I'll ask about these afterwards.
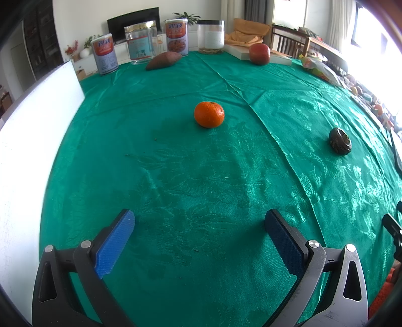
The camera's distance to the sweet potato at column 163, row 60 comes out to 287 mm.
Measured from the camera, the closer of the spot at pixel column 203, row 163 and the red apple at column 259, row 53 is the spot at pixel column 203, row 163.
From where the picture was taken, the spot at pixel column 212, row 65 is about 305 mm away.
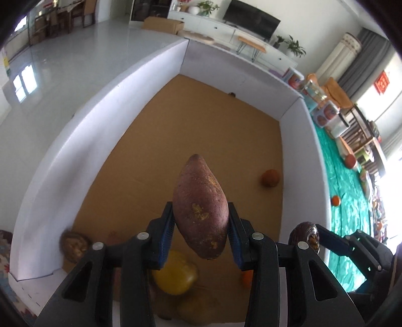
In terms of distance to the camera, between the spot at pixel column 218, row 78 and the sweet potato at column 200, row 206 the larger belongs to the spot at pixel column 218, row 78.
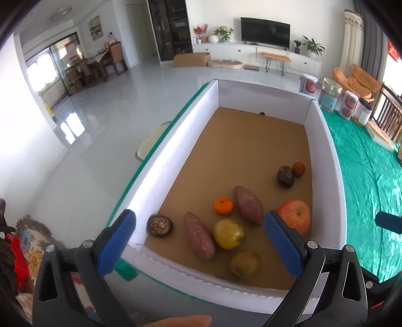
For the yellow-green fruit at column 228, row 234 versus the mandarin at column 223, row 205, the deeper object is the mandarin.
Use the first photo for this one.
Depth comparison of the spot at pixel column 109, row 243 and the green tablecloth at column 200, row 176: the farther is the green tablecloth at column 200, row 176.
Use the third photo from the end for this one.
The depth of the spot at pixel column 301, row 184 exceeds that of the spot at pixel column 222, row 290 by 47 mm.
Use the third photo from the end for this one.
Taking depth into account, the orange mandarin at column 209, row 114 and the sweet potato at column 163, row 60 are 246 mm apart.
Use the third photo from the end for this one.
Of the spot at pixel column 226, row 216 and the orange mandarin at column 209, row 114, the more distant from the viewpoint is the orange mandarin at column 209, row 114.
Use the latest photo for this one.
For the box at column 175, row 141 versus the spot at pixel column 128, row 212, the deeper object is the box at column 175, row 141.
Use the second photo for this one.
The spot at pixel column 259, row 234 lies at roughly 75 mm from the camera.
